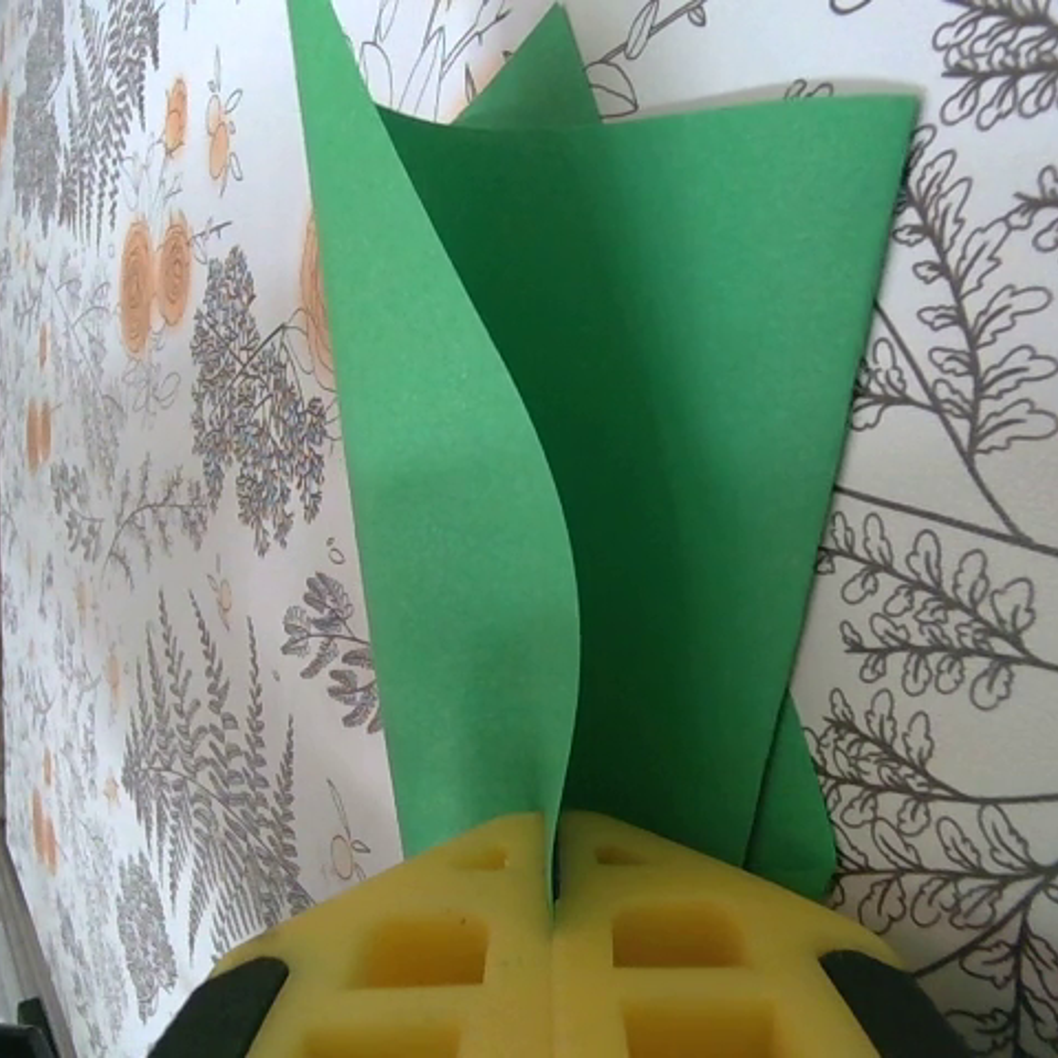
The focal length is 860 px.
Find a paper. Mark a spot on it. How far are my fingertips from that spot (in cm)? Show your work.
Where the fingertips would meet: at (553, 856), depth ~ 9.3 cm
Paper: at (596, 395), depth ~ 8.8 cm
Forward = object depth - fingertip depth = 8.8 - 9.3 = -0.5 cm
Right of the fingertips ~ 0.4 cm
Down from the fingertips ~ -4.9 cm
Straight-line distance = sqrt(forward**2 + right**2 + down**2) = sqrt((-0.5)**2 + 0.4**2 + (-4.9)**2) = 4.9 cm
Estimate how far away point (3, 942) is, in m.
0.59
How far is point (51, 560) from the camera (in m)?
0.39
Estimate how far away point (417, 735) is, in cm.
10.3
